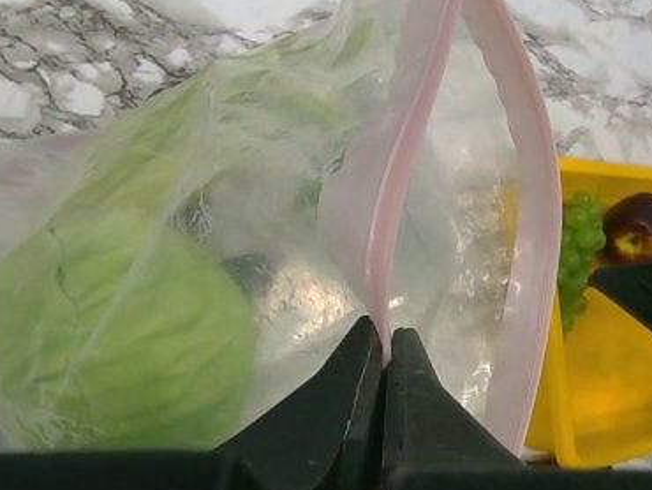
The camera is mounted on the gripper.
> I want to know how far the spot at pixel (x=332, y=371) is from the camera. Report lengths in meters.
0.112 m
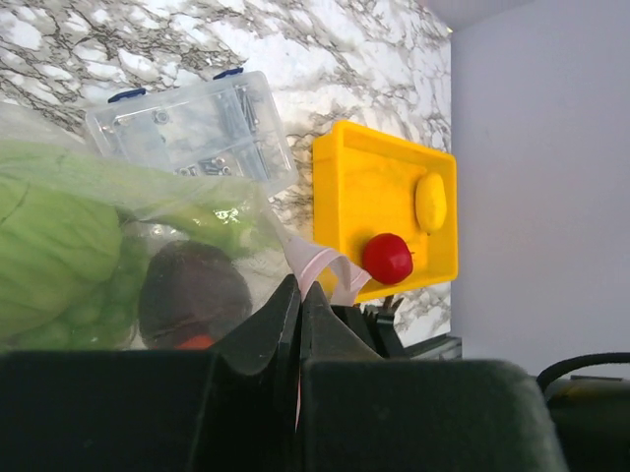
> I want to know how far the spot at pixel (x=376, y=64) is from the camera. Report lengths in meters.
0.677 m
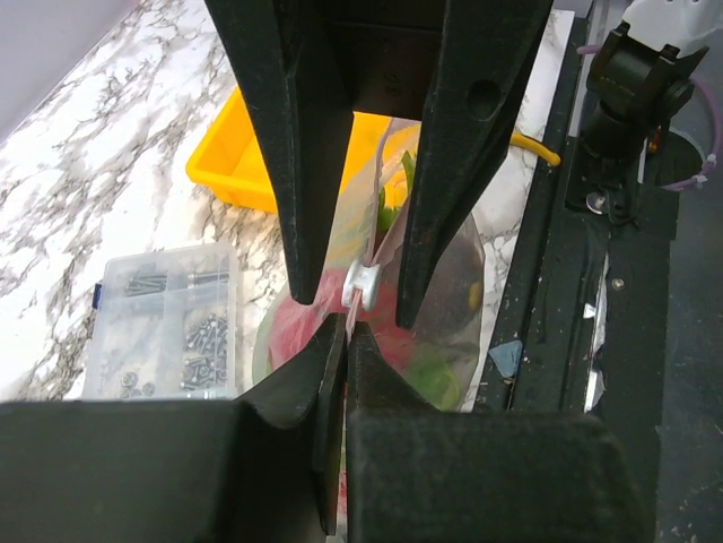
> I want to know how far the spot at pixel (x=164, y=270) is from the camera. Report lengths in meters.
0.446 m
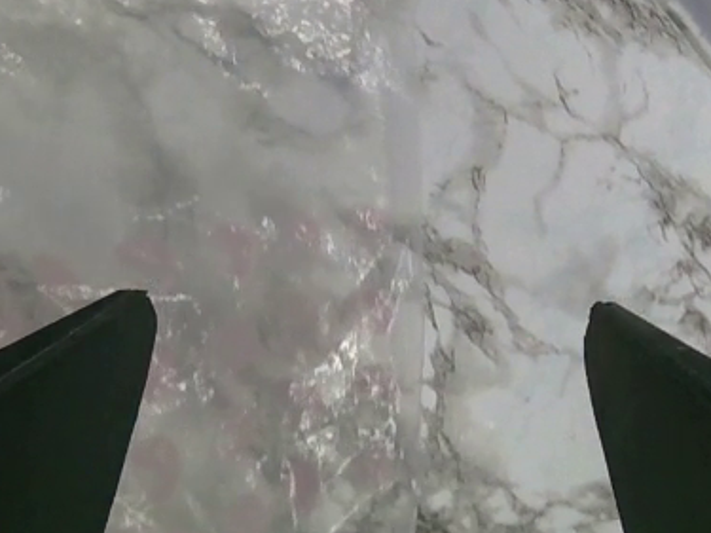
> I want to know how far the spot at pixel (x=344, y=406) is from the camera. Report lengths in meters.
0.380 m
